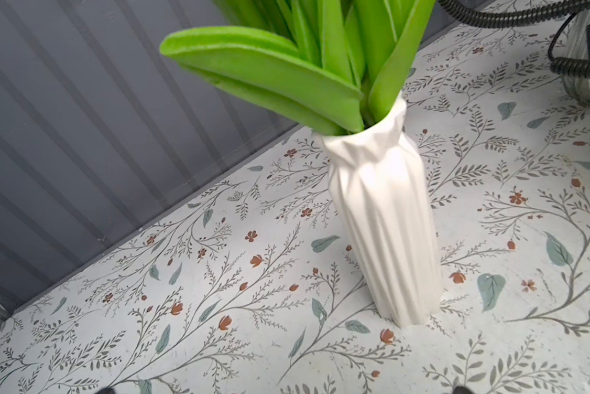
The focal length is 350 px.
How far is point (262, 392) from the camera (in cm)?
30.2
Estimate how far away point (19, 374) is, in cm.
43.9
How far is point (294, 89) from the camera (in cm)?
14.9
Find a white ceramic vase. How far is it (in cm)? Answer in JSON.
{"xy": [377, 163], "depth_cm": 19.4}
